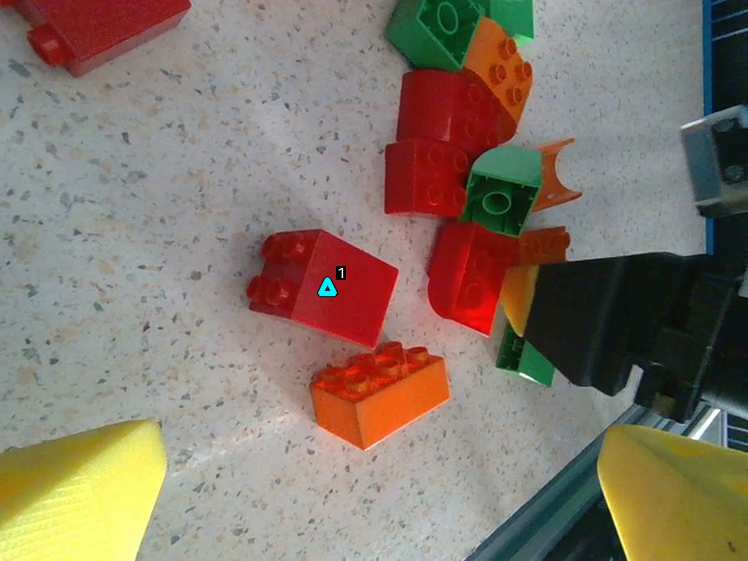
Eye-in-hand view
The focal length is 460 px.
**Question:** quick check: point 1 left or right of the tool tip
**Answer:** Hmm, left.

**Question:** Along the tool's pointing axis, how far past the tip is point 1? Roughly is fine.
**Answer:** Around 7 centimeters to go.

